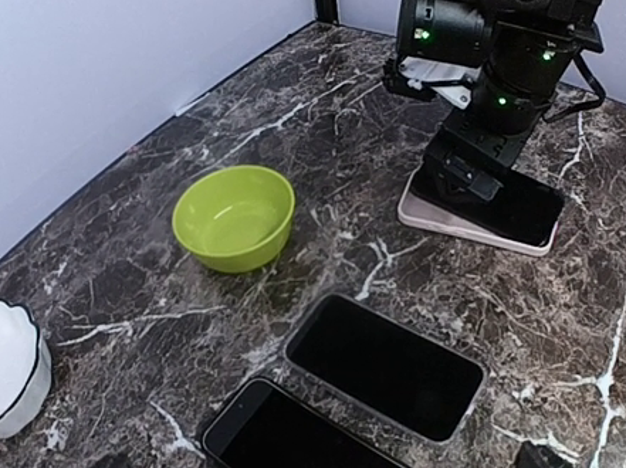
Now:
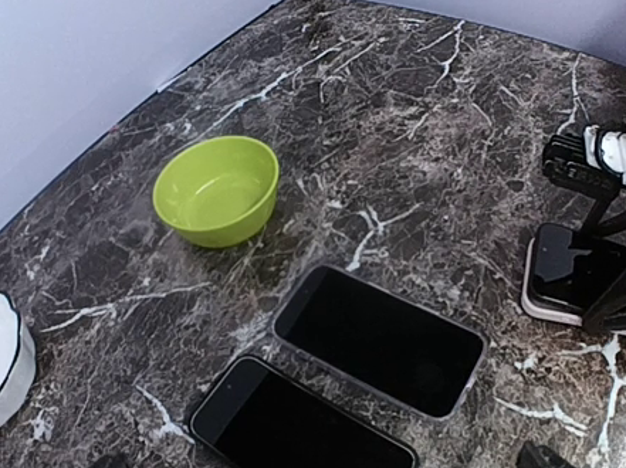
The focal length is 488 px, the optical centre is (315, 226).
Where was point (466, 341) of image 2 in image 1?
[467, 370]
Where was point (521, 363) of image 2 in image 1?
[519, 393]
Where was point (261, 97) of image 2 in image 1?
[278, 126]
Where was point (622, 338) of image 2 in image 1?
[616, 371]
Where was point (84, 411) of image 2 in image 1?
[98, 424]
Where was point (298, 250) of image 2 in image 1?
[310, 278]
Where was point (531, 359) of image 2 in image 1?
[528, 389]
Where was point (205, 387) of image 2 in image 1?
[217, 406]
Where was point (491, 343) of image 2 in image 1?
[491, 373]
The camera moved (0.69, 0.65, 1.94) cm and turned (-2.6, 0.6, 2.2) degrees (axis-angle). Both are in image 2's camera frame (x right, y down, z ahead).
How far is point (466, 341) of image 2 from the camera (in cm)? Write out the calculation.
Match in image 1: (467, 370)
Lens distortion: too large to triangulate
Depth by eye: about 32.7 cm
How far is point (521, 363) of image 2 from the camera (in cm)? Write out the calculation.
Match in image 1: (519, 393)
Lens distortion: too large to triangulate
Depth by eye: about 31.9 cm
